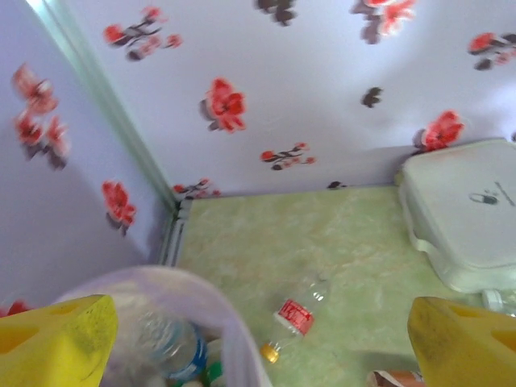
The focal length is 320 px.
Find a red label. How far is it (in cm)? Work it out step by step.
Pixel: (297, 314)
Edge pixels: (283, 304), (310, 327)
Apparent span = sqrt((310 - 283)**2 + (327 - 304)**2) = 35 px
True span ~ 5.6 cm
Distance = focal length * true span / apparent span = 320 * 5.6 / 35 = 51.2 cm
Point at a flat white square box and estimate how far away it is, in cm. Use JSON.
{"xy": [467, 217], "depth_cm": 52.5}
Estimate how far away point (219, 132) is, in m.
0.634
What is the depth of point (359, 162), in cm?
68.1
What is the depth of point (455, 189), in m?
0.563
